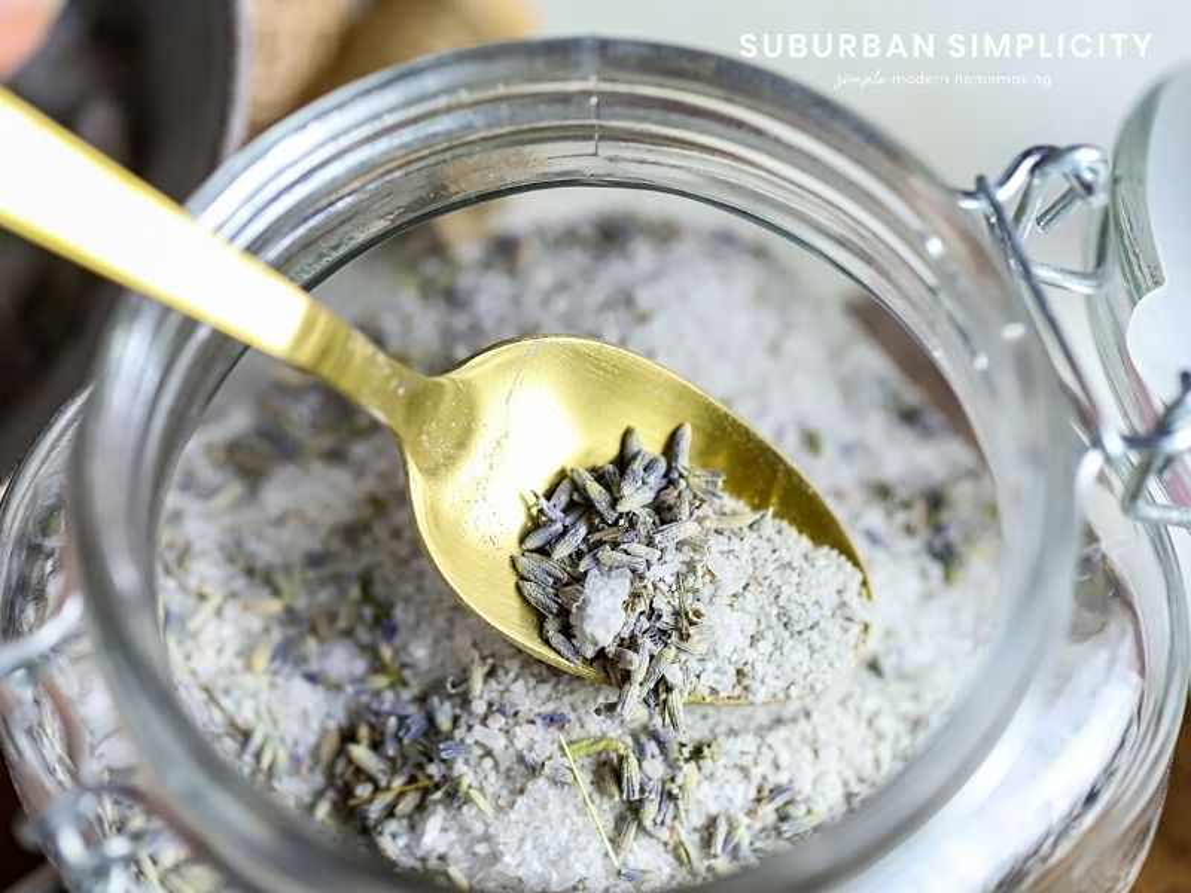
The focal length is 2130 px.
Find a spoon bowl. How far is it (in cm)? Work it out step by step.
Pixel: (556, 433)
Edge pixels: (408, 474), (797, 469)
Apparent span = √((797 − 408)² + (474 − 469)²) = 389 px
Physical span ≈ 4.0 cm
Depth = focal length × physical span ÷ apparent span = 2130 × 4.0 ÷ 389 = 21.9 cm
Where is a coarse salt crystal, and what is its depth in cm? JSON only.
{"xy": [600, 609], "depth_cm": 20.7}
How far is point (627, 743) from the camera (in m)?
0.213
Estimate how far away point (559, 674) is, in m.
0.218
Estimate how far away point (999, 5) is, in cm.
28.3
